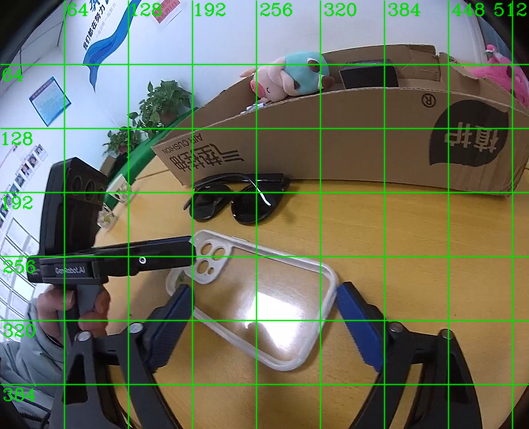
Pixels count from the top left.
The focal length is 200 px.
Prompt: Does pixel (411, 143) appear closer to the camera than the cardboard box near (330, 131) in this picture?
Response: Yes.

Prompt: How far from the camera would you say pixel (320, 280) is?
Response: 13.0cm.

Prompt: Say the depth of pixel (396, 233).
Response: 12.2cm.

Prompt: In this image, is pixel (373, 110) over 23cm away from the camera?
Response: No.

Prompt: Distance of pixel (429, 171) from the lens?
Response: 11.0cm.

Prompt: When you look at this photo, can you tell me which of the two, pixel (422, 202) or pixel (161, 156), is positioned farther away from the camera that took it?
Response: Pixel (161, 156).

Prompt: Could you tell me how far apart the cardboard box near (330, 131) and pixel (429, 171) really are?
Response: 8.3cm.

